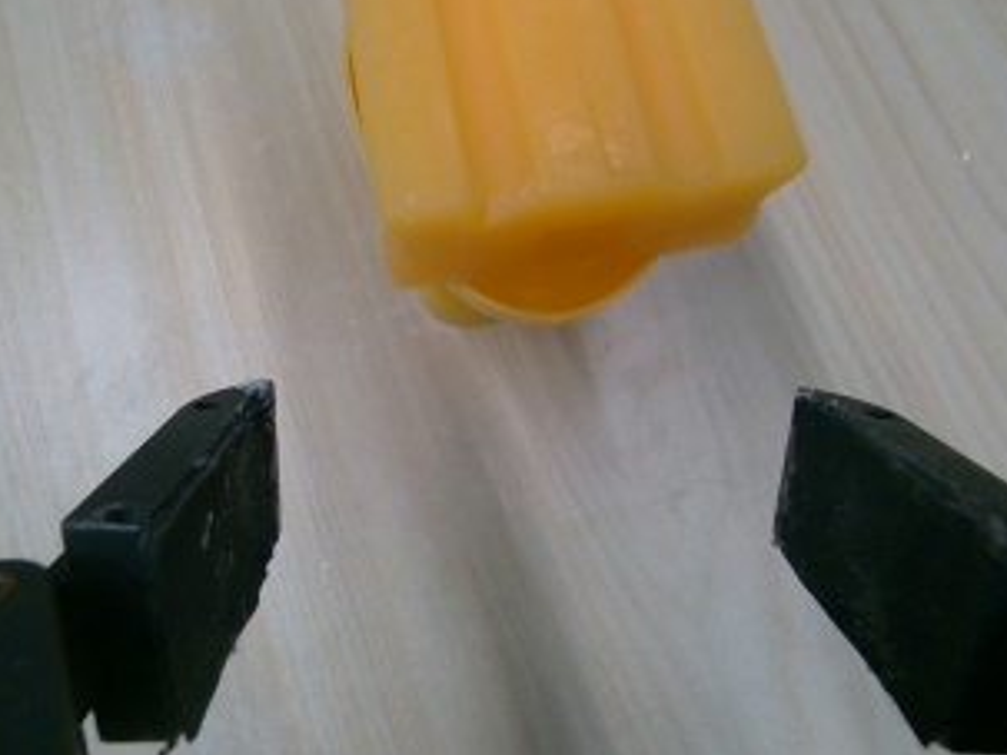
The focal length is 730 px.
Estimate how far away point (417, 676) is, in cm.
17.5
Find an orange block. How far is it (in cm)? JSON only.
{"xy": [583, 148], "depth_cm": 11.6}
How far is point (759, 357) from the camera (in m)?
0.200
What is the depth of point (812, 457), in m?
0.092
